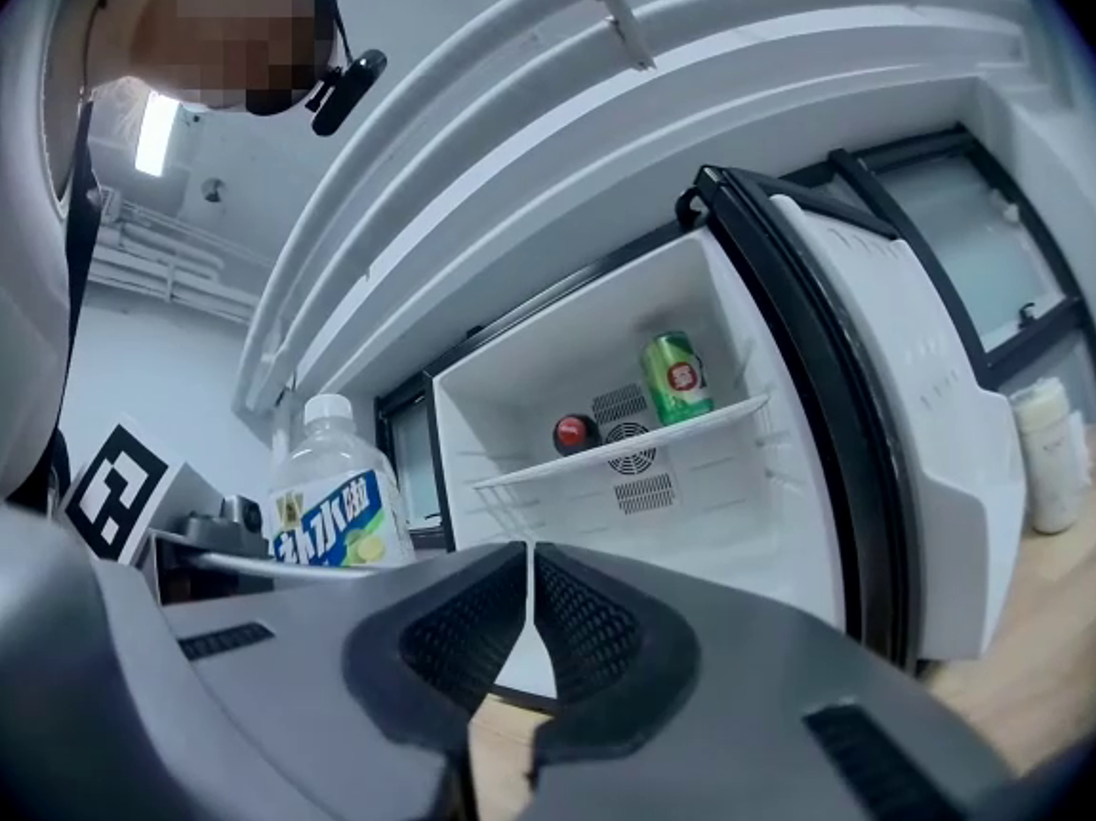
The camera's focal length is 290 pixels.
the can seen at (x=671, y=366) span across (centimetres)	6
the can seen at (x=671, y=366) depth estimate (centimetres)	30
